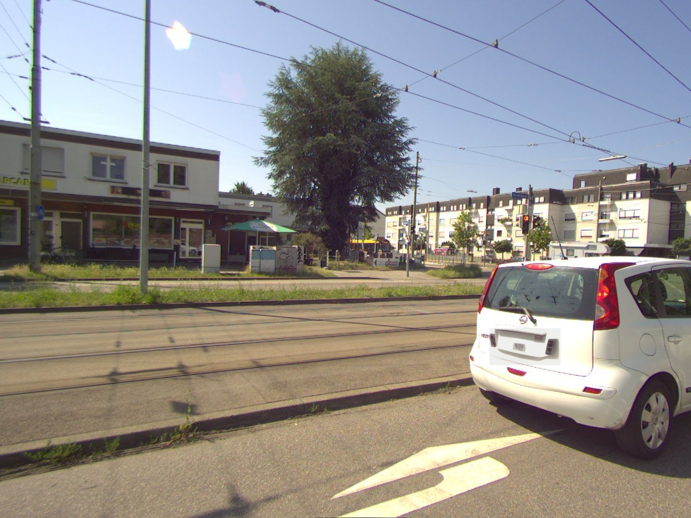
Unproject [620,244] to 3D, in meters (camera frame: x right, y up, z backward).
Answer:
(39.08, 1.95, -58.48)

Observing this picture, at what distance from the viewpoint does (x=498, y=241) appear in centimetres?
7406

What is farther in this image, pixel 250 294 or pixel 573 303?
pixel 250 294

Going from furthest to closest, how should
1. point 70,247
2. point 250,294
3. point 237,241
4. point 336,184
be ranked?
1. point 336,184
2. point 237,241
3. point 70,247
4. point 250,294

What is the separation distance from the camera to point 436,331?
7.88 meters

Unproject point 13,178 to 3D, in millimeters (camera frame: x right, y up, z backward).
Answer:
(-16834, 3960, -22536)

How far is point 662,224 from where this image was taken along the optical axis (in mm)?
62058

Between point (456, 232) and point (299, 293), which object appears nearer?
point (299, 293)

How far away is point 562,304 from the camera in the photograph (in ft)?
11.3

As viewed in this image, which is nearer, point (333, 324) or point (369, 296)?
point (333, 324)

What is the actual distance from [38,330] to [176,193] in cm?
2034

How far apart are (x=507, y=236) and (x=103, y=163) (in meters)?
67.4

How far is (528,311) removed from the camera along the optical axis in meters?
3.55

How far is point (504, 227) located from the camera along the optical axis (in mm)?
77978

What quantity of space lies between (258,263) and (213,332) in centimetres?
1559

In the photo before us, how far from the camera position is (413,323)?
861 cm

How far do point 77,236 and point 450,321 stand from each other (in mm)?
25170

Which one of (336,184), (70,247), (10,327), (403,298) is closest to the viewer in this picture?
(10,327)

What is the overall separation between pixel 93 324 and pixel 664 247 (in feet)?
250

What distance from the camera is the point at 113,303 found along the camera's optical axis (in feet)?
30.8

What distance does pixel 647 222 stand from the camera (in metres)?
60.1

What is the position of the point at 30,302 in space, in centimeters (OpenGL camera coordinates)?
(-631, -84, -886)

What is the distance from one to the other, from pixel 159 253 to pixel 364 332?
733 inches
